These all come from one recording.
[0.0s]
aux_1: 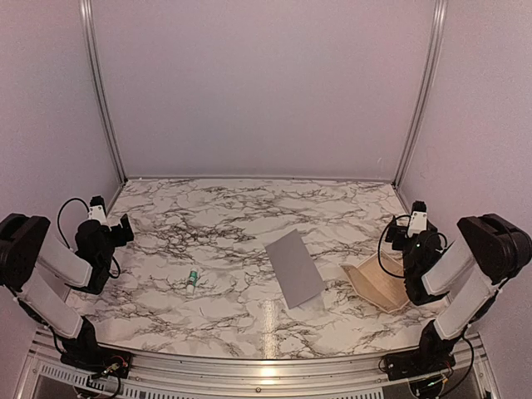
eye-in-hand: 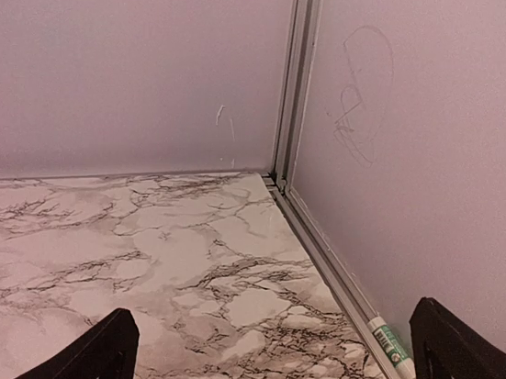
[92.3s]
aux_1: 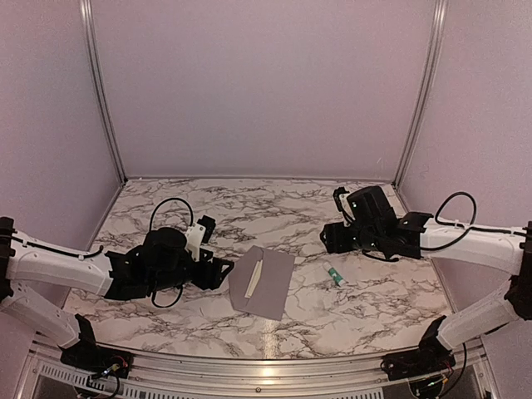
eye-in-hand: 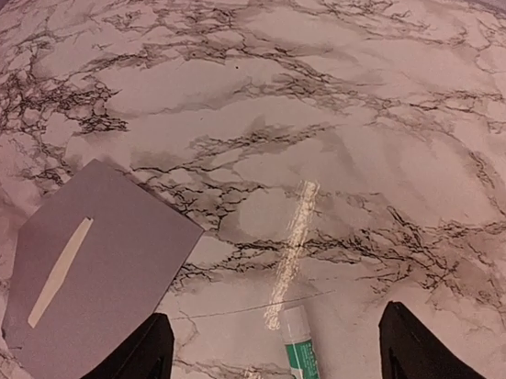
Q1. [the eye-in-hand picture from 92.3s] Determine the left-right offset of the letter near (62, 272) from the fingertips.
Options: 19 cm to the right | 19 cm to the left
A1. 19 cm to the left

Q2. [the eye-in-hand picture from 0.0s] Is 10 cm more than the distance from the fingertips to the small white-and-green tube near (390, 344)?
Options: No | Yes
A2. No

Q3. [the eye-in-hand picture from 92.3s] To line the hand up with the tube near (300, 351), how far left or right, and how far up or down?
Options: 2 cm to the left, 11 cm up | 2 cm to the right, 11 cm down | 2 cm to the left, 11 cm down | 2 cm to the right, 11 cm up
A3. 2 cm to the right, 11 cm down

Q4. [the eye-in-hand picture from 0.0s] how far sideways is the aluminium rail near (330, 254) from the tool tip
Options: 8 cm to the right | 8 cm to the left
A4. 8 cm to the right

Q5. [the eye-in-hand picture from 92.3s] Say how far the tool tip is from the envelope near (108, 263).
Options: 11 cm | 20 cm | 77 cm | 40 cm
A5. 20 cm

